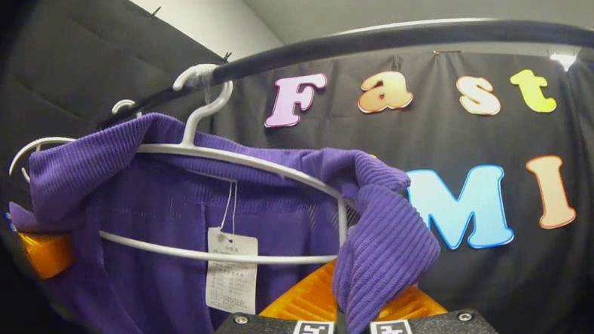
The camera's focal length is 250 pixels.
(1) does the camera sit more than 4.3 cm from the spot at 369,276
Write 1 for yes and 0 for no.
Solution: 1
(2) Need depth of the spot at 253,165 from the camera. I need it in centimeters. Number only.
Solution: 21.0
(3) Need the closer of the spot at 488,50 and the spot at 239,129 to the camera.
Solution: spot at 239,129
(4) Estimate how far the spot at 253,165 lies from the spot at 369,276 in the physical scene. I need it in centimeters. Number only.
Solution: 14.6
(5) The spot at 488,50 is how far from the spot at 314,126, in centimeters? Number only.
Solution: 248.8
